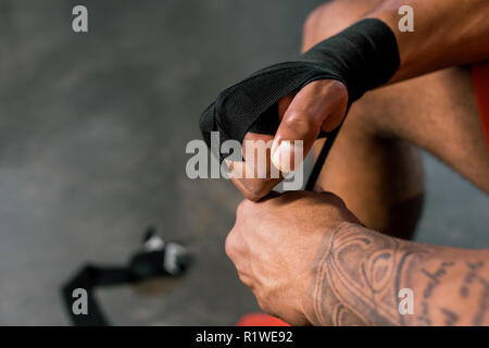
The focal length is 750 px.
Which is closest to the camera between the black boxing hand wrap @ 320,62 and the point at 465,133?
the black boxing hand wrap @ 320,62
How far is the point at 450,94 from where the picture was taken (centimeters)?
67.8 cm
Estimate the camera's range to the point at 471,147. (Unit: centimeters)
67.1 cm
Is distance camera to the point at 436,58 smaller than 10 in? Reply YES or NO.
NO
